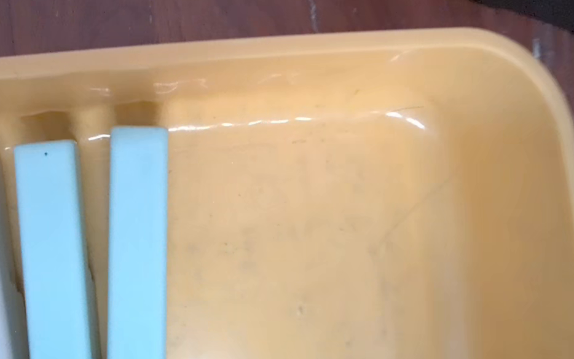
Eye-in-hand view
Of the pair the spot at (x=572, y=69) and the spot at (x=316, y=179), the one farther out is the spot at (x=572, y=69).
Measured from the camera, the spot at (x=322, y=291) is ten inches away.
The range from the camera to the spot at (x=431, y=64) is nine inches.
